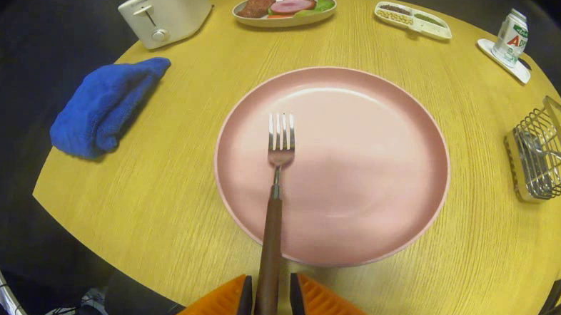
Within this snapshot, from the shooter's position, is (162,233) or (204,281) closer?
(204,281)

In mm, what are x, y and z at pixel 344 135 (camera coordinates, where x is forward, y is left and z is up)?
(214, -61, 25)

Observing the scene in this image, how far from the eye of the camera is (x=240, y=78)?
11.26 inches

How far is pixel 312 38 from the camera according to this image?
0.323m

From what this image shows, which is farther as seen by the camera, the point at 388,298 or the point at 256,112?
the point at 256,112

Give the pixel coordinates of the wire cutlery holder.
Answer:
(541,156)

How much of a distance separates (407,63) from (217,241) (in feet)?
1.162

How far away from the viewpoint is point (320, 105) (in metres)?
0.232

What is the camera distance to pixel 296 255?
0.152 metres

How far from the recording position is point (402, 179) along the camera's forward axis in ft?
0.602

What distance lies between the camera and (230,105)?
0.262m

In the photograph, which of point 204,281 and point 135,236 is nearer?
point 204,281

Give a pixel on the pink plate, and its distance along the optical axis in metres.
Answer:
[375, 163], 0.196 metres

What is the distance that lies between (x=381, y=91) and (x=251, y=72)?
0.169 meters

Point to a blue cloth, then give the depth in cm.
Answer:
[104,106], 20.8 cm

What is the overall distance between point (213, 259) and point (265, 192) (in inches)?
3.20

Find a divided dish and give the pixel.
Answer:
(412, 19)

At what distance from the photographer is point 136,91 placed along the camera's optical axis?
0.815 feet

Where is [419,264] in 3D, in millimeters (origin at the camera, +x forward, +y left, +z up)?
(143, -116, -96)

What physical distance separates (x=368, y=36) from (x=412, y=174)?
0.946 feet

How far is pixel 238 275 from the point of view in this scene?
161 millimetres

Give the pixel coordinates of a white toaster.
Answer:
(165, 10)

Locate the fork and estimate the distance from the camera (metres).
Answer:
(273, 227), 0.152 metres
